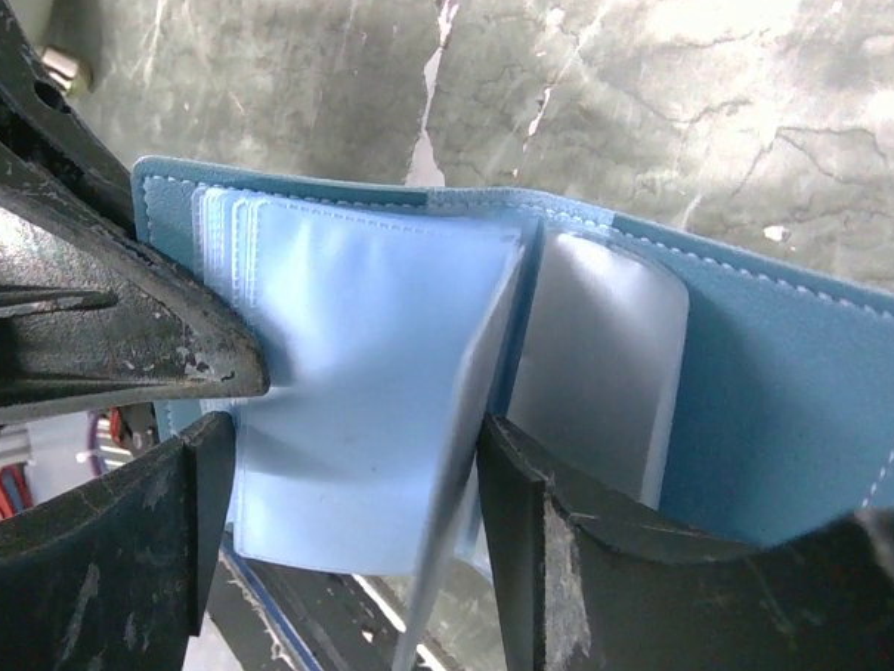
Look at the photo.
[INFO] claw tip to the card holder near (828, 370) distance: 9 centimetres
